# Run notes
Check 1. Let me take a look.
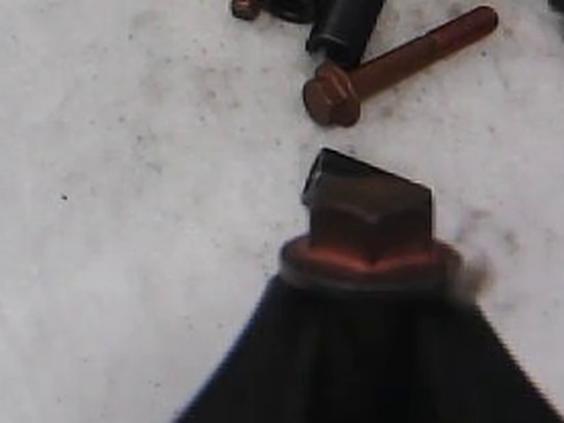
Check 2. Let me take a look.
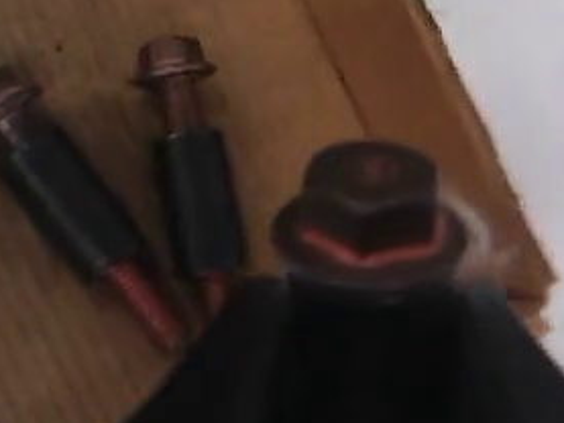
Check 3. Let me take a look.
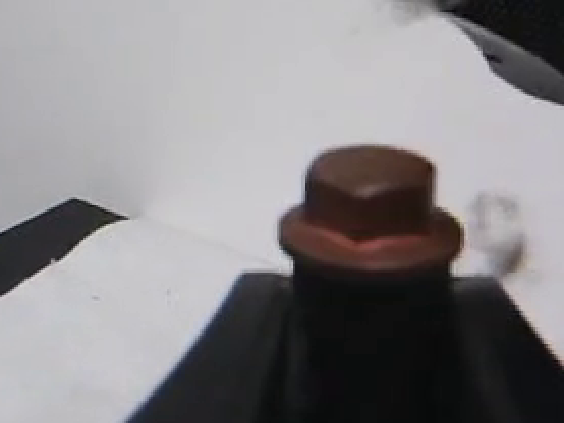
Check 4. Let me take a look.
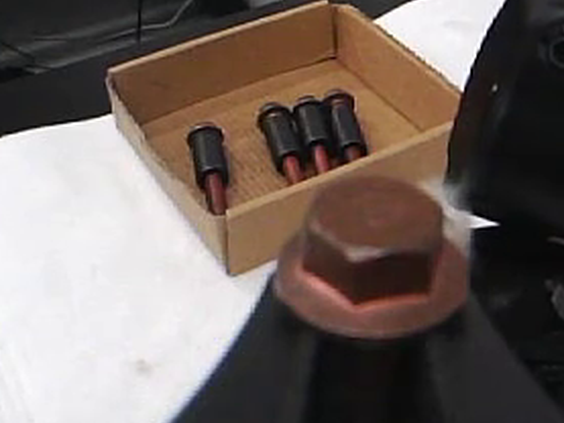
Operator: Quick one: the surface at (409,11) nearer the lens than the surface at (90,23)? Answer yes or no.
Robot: Yes
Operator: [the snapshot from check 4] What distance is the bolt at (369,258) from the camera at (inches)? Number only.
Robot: 3.7
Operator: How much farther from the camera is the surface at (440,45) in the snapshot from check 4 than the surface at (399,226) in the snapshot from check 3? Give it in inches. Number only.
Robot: 21.5
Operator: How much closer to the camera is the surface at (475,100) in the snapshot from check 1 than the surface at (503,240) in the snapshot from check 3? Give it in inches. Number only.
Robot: 15.7
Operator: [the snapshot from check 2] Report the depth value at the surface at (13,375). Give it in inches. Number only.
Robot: 9.5
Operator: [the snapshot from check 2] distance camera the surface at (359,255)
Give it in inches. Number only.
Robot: 4.1
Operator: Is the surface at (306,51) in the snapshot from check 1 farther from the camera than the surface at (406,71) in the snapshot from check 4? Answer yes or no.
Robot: No
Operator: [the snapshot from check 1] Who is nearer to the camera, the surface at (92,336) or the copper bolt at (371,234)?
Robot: copper bolt at (371,234)
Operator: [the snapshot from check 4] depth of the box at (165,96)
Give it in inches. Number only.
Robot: 23.6
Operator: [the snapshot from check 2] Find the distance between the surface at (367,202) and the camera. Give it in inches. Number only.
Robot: 4.0
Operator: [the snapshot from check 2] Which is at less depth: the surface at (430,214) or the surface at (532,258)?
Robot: surface at (430,214)
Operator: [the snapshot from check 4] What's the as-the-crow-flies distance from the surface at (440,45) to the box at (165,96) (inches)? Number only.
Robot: 7.3
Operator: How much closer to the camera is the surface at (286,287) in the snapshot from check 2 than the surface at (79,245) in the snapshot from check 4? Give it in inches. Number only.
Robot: 16.3
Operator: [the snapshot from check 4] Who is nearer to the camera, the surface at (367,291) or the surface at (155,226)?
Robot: surface at (367,291)
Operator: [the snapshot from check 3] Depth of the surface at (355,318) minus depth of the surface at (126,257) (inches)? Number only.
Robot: -28.8
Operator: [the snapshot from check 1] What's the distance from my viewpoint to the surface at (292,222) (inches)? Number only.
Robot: 11.4
